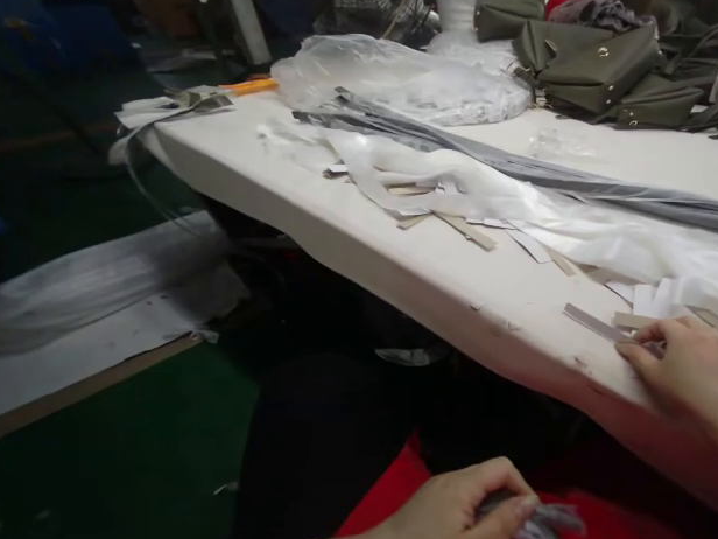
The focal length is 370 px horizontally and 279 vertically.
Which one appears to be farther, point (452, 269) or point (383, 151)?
point (383, 151)

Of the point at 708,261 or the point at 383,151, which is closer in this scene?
the point at 708,261

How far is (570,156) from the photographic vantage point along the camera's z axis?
586mm

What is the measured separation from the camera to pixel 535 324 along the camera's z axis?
37.3cm

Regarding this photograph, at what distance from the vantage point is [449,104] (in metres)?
0.737

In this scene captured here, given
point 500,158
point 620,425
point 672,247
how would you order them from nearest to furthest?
point 620,425
point 672,247
point 500,158

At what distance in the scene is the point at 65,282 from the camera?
1383mm

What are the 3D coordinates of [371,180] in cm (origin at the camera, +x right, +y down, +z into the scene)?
(2.0, -18.8, 58.8)

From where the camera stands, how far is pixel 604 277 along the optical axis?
403 mm

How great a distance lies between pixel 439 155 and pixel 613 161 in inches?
12.59

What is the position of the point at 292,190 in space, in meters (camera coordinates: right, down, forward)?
(-0.101, -0.170, 0.625)

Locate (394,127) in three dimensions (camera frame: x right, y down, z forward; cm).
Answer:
(6.9, -37.7, 71.3)

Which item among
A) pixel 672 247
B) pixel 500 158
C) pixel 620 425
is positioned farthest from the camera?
pixel 500 158

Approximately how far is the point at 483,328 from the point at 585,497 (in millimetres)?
268

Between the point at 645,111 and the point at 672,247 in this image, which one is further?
the point at 645,111

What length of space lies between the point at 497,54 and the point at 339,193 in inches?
29.03

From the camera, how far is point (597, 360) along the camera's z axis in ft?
1.092

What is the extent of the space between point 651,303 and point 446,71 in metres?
0.737

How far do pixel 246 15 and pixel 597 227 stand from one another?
1.033m

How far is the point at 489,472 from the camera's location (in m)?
0.274

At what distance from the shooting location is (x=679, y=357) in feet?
0.842

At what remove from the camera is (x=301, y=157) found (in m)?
0.695

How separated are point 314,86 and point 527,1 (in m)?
0.701
